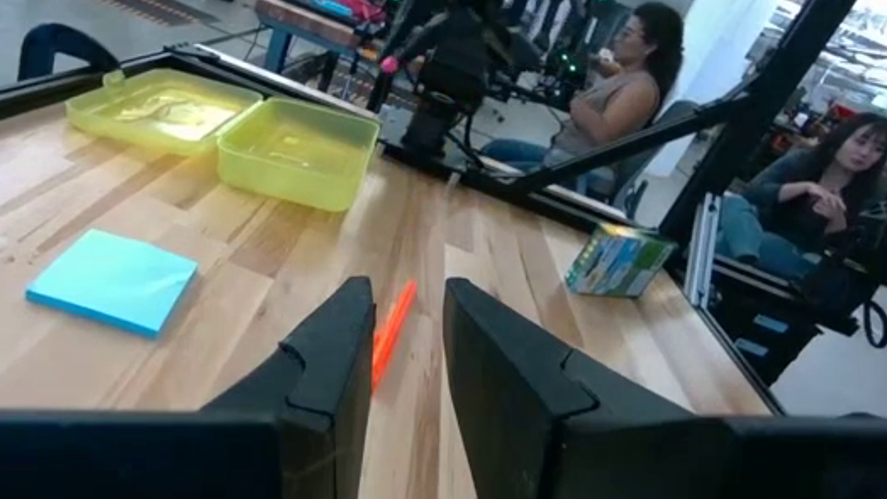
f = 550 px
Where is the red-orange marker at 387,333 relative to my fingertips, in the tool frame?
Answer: right: 0.4 cm; down: 15.9 cm; forward: 23.8 cm
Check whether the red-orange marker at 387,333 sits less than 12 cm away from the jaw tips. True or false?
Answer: false
